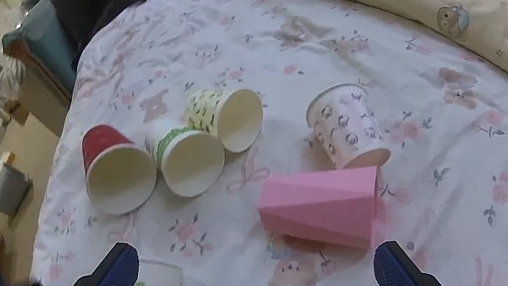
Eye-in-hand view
If the box drawn around the red cup at pixel x=116, y=172 is expanded until it covers the yellow-print cup at pixel x=233, y=118 too, which vertical edge of the box stays where it was, the right or left one?
left
A curtain drawn sideways across the camera's view hides the yellow-print cup at pixel x=233, y=118 sooner than the pink patterned cup at pixel x=348, y=128. Was it drawn from the left or right?
left
If this photo were rotated a quarter turn anticlockwise, which part would the red cup at pixel x=116, y=172 end up in, bottom or top?
bottom
In photo terms, if a rope tied to the pink patterned cup at pixel x=348, y=128 is pulled leftwards, does the pink patterned cup at pixel x=348, y=128 move toward the centre or away from the centre?
toward the centre
